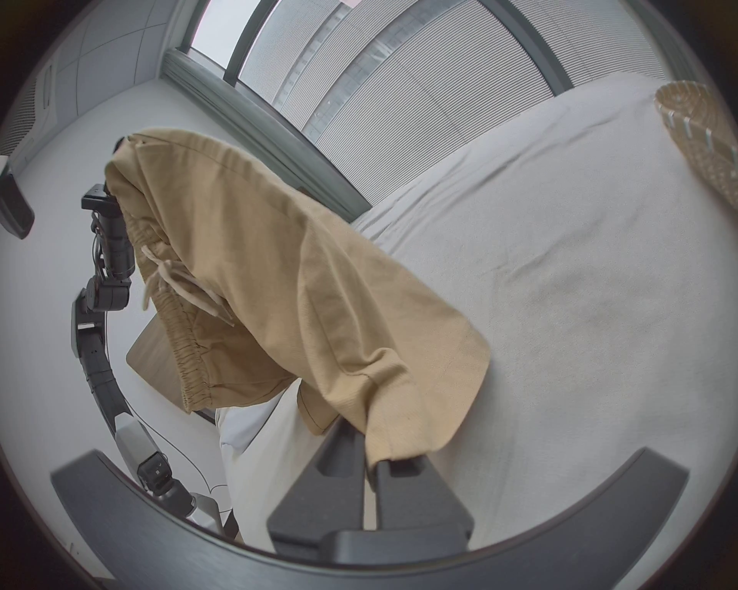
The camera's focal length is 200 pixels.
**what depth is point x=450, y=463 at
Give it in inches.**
4.2 in

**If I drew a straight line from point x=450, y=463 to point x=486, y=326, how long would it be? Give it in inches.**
4.6 in

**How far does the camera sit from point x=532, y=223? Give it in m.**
0.186 m

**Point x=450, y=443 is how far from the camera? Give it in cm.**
11.8 cm

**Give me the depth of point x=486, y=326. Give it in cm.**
16.2 cm

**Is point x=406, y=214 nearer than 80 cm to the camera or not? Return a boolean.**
true

